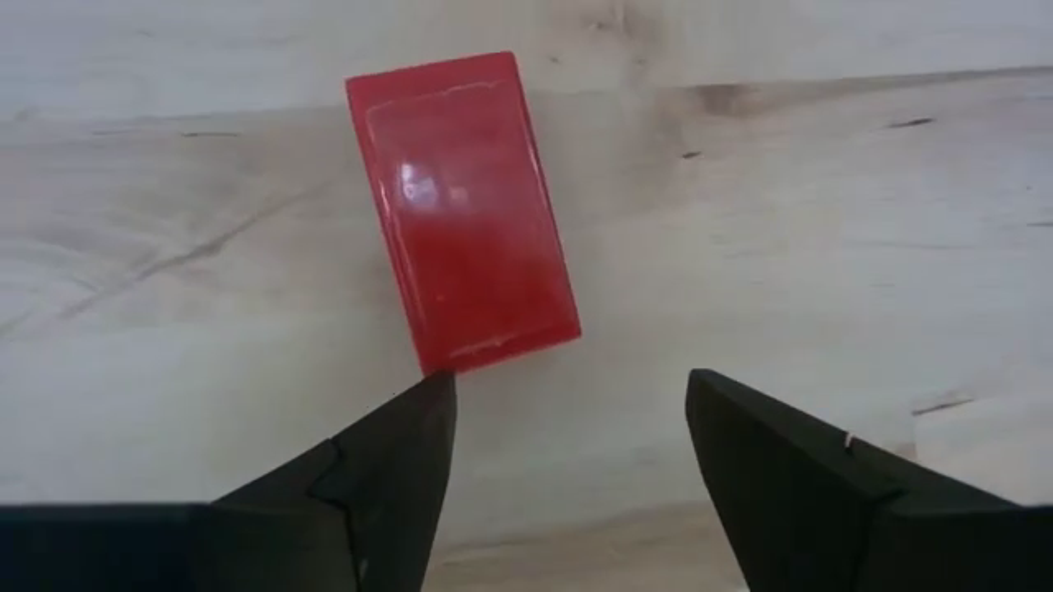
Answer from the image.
The true width of the red block is 0.035 metres.
The estimate for the length of the red block is 0.062 metres.
Along the camera's viewing axis, the red block is 0.109 metres out.
